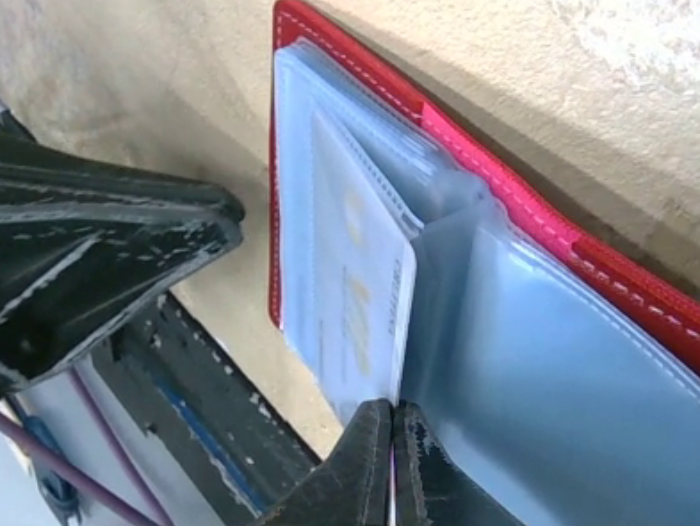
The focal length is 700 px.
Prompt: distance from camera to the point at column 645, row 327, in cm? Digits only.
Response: 11.0

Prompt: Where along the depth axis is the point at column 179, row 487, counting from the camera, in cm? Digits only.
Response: 38.8

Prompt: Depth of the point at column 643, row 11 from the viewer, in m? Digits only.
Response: 0.106

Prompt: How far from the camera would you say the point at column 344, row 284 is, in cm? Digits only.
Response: 15.6

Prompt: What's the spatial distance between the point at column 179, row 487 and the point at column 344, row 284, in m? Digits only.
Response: 0.278

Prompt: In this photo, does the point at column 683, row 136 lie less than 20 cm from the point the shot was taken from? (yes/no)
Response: Yes.

